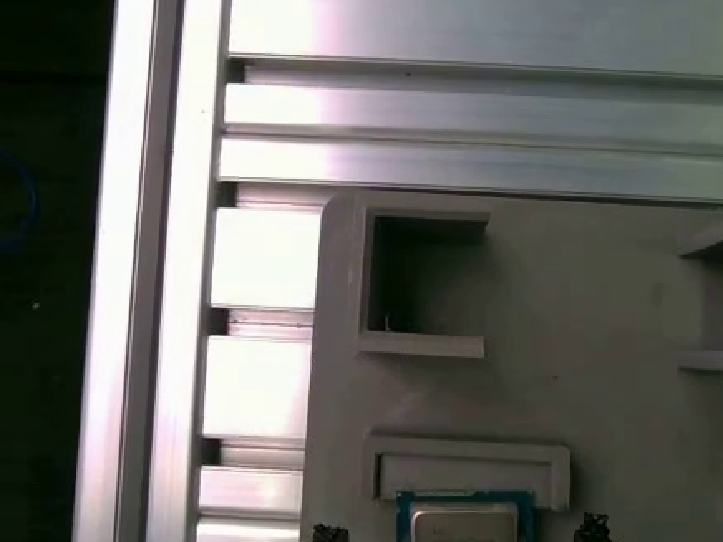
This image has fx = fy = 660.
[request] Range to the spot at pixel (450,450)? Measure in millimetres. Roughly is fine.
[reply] 180
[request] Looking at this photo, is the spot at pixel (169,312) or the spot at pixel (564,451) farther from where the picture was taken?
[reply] spot at pixel (169,312)
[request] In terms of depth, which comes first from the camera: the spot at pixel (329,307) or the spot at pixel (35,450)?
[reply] spot at pixel (329,307)
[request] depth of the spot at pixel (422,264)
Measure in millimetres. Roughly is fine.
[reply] 195
